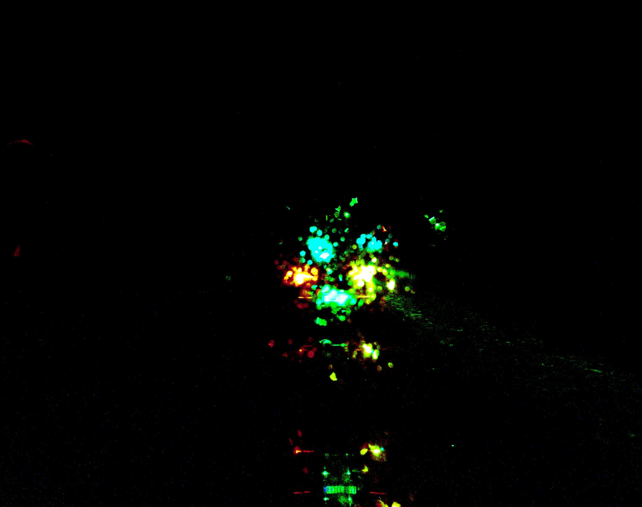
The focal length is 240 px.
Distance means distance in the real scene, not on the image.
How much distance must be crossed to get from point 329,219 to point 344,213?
336 centimetres

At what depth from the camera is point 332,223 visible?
49784mm

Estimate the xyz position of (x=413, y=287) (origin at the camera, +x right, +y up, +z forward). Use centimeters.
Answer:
(337, -133, 925)

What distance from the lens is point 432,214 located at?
18.3 metres

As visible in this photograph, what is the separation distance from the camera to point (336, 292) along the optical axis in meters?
4.92

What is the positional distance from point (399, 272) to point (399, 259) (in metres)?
0.94

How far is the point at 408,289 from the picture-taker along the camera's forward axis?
8747 mm

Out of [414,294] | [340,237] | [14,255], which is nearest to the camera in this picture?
[414,294]

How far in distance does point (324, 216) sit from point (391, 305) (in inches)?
1750

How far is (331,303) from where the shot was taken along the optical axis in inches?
192

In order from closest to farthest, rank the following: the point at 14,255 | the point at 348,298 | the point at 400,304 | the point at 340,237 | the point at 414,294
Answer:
the point at 348,298 < the point at 400,304 < the point at 414,294 < the point at 14,255 < the point at 340,237

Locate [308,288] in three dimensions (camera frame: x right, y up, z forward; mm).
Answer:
(-359, -740, 5009)

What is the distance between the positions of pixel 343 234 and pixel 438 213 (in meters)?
31.7

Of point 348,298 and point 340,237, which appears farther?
point 340,237

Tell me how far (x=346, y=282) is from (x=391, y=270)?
9774 millimetres

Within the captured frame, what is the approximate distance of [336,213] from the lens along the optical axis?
163 ft

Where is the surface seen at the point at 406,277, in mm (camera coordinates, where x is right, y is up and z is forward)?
(3767, -1163, 11165)

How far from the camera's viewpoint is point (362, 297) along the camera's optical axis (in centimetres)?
495

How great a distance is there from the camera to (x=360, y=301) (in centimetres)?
490

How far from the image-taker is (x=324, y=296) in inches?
192

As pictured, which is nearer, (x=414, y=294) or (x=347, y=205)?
(x=414, y=294)

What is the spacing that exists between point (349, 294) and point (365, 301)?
37cm

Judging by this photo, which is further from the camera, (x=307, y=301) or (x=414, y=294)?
(x=414, y=294)
